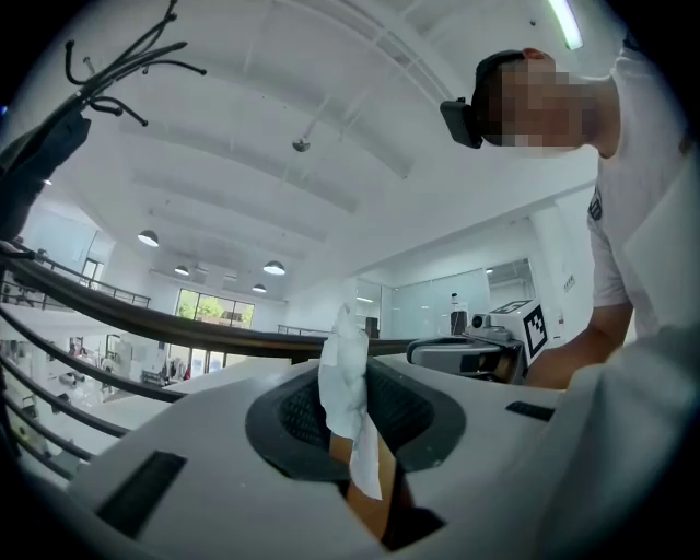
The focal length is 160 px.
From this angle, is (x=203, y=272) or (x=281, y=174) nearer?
(x=281, y=174)

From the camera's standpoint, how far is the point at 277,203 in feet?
13.384

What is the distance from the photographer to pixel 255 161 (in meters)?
2.861

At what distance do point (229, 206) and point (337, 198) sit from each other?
3.151 m

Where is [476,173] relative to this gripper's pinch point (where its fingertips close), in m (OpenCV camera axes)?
(1.871, -1.650, 1.744)

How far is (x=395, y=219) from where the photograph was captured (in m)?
3.072

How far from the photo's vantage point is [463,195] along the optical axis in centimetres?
200.1

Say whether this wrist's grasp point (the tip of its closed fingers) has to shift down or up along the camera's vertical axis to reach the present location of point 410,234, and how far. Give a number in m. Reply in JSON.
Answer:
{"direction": "up", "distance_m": 0.840}

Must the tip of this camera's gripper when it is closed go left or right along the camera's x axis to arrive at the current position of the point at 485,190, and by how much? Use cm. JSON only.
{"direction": "right", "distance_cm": 184.0}

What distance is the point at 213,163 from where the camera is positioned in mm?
2667

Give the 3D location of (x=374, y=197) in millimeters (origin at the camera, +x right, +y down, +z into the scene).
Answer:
(597, -2023, 3762)

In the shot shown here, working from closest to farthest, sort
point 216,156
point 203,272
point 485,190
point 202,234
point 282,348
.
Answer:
point 282,348
point 485,190
point 216,156
point 202,234
point 203,272

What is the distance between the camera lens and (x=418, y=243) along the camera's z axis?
2529 mm

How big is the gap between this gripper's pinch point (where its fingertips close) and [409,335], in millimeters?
5282

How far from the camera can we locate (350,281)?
15.609 ft

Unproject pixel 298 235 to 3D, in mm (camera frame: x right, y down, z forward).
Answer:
(-1706, -1465, 5195)

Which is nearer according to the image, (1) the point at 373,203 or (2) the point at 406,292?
(1) the point at 373,203

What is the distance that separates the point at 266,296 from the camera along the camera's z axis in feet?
23.061

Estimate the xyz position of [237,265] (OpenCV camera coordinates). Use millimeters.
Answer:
(-4956, -666, 6494)

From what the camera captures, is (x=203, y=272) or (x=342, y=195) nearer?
(x=342, y=195)

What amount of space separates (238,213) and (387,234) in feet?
14.098

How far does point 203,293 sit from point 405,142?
29.123 feet

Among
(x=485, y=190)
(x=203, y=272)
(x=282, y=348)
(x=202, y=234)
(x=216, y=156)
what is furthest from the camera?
(x=203, y=272)

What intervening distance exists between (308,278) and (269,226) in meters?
2.239

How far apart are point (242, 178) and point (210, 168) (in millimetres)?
853

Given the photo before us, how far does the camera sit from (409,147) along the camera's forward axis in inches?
99.32

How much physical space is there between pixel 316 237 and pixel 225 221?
304.9cm
